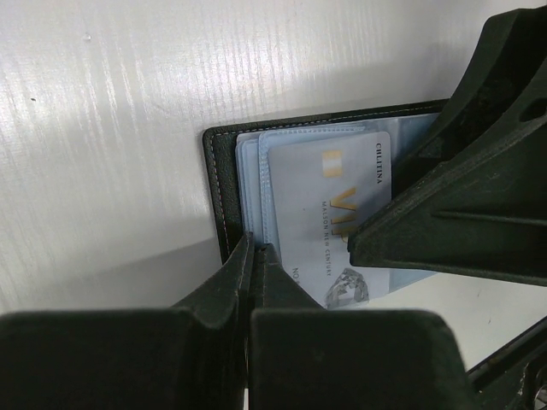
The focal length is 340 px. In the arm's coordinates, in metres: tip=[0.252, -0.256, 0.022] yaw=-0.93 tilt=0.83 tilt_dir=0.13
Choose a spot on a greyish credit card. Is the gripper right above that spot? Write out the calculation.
Greyish credit card: at (331, 184)
Spot straight below the gripper: (251, 245)
Offset right in the picture ≈ 0.029 m
Offset up in the picture ≈ 0.030 m
Picture right, in the arm's axes = (cos(yaw), sin(yaw)) = (cos(-0.93), sin(-0.93)) = (0.598, -0.802)
Picture up, in the arm's axes = (-sin(yaw), cos(yaw)) = (0.802, 0.598)
Move = offset right · picture right + offset up · picture up = 0.029 · (0.598, -0.802) + 0.030 · (0.802, 0.598) = (0.041, -0.005) m
Goal = tip + move = (0.252, -0.256) + (0.041, -0.005) = (0.293, -0.261) m
Distance to move = √(0.041² + (-0.005)²) = 0.041 m
Lined up (within 0.02 m)? 0.041 ≥ 0.02, so no
